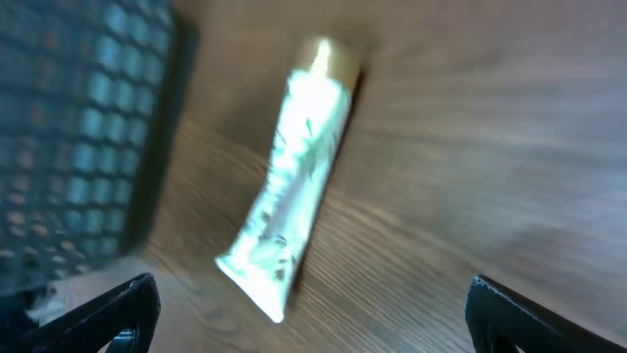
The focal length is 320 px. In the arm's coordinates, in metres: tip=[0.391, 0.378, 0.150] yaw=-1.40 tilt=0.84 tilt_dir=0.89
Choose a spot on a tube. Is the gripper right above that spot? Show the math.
Tube: at (293, 186)
Where the gripper would land: (438, 258)
Offset right in the image: about -0.093 m
Offset up in the image: about 0.050 m
Image right, in the arm's axes = (cos(yaw), sin(yaw)) = (cos(-1.40), sin(-1.40)) = (0.170, -0.985)
Image up, in the arm's axes = (-sin(yaw), cos(yaw)) = (0.985, 0.170)
Move = offset right * image right + offset up * image up = -0.093 * (0.170, -0.985) + 0.050 * (0.985, 0.170) = (0.033, 0.100) m
New position = tip + move = (0.391, 0.378) + (0.033, 0.100) = (0.424, 0.478) m
Distance to move = sqrt(0.033^2 + 0.100^2) = 0.105 m
Lined up (within 0.02 m)? 0.105 >= 0.02, so no
